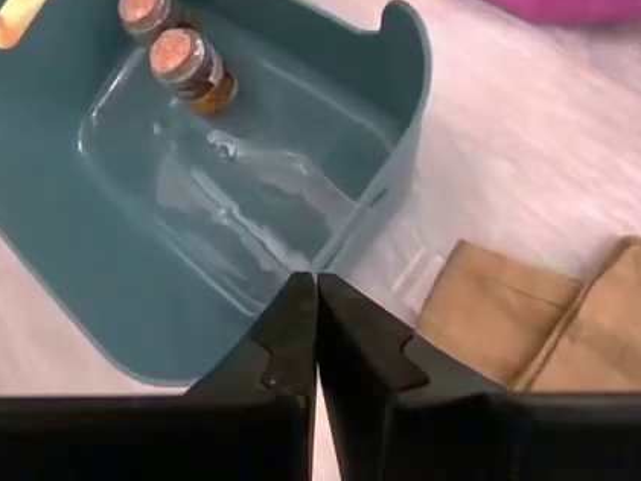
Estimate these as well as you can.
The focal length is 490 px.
Tip to tip, the small jar at pixel (x=191, y=70) measures about 6.0 cm.
Judging by eye, the small jar at pixel (x=191, y=70) is 29.6 cm from the camera.
To fit around the small jar at pixel (x=191, y=70), the fingers should spread 3.7 cm.
